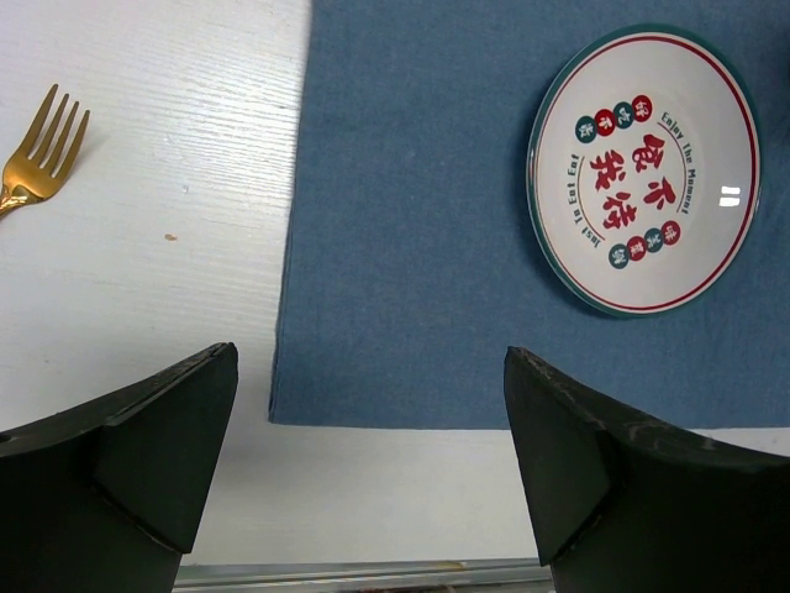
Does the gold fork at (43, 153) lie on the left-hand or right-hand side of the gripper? left
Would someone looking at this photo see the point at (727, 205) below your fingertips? no
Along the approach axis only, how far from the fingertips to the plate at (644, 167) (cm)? 22.0 cm
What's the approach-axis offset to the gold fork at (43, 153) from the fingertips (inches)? 5.6 in
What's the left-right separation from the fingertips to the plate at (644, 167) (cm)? 19.5 cm to the right
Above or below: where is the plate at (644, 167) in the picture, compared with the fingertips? above
